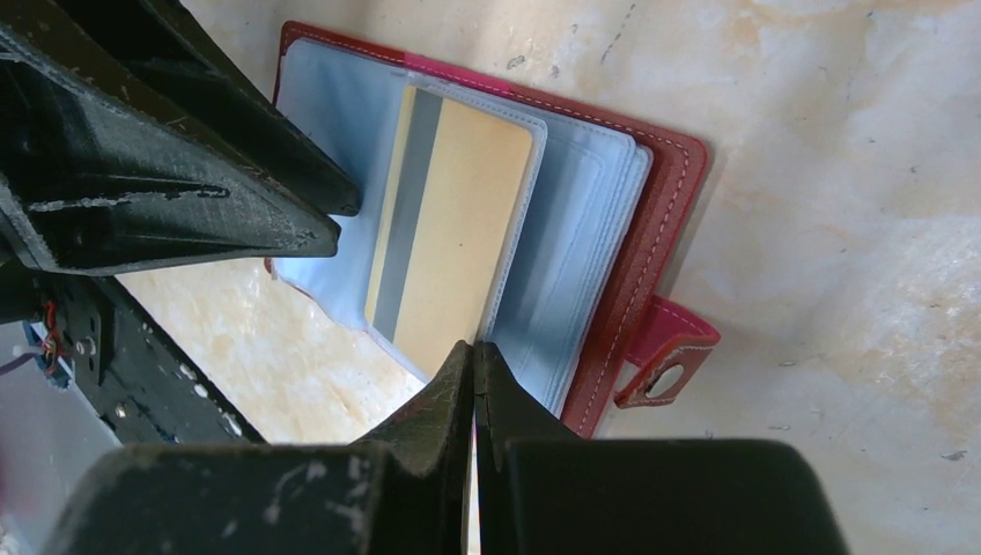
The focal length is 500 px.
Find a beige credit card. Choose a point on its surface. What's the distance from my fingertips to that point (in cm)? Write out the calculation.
Where the fingertips would meet: at (477, 350), depth ≈ 14.9 cm
Beige credit card: at (461, 153), depth ≈ 14.6 cm
Forward = object depth - fingertip depth = 14.6 - 14.9 = -0.3 cm
Right of the fingertips ≈ -0.5 cm
Down from the fingertips ≈ -5.8 cm
Distance = √(forward² + right² + down²) = √((-0.3)² + (-0.5)² + (-5.8)²) = 5.8 cm
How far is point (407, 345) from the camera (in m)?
0.17
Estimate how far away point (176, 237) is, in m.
0.15
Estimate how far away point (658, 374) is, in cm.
13.4
